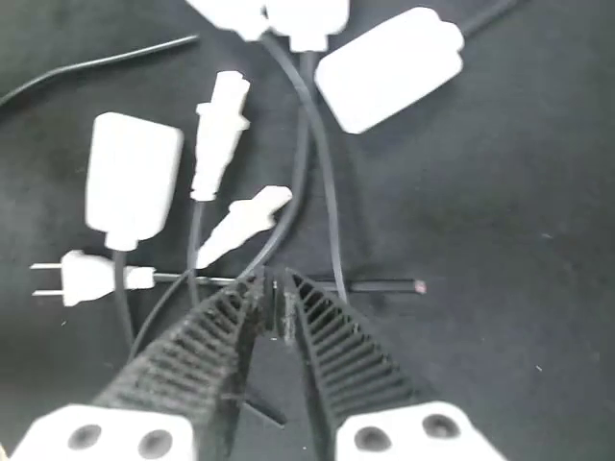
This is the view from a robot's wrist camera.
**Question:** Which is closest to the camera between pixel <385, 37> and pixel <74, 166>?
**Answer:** pixel <385, 37>

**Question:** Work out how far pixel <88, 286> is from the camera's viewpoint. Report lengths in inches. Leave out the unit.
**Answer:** 7.6

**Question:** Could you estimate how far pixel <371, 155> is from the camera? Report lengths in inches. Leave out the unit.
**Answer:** 7.5

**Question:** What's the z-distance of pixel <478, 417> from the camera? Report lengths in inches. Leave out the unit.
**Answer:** 8.1

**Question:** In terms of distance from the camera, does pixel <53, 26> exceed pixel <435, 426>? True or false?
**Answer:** true

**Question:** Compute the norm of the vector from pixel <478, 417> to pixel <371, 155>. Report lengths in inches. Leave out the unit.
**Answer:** 5.2

